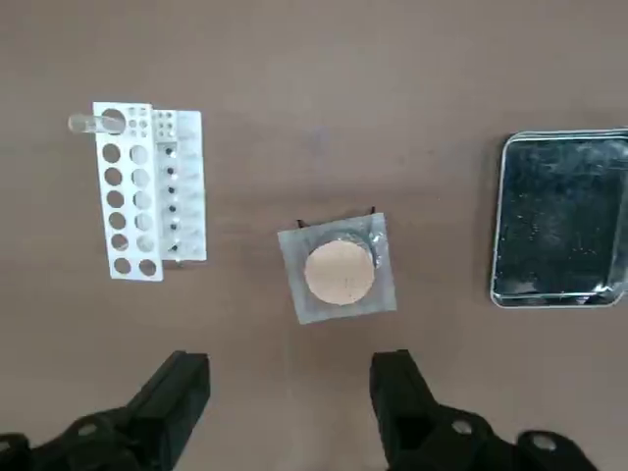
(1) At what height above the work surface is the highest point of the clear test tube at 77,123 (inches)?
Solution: 7.3 in
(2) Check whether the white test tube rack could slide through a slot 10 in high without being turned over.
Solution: yes
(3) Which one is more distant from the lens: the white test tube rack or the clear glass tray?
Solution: the clear glass tray
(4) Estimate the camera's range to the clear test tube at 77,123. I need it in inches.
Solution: 14.4 in
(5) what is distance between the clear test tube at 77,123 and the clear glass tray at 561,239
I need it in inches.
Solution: 25.6 in
